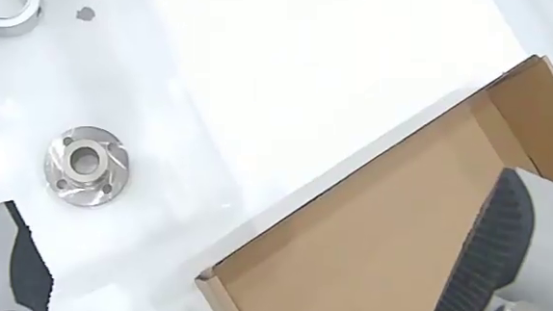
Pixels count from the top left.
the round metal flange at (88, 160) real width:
2.1 in.
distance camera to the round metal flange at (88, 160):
12.7 in.
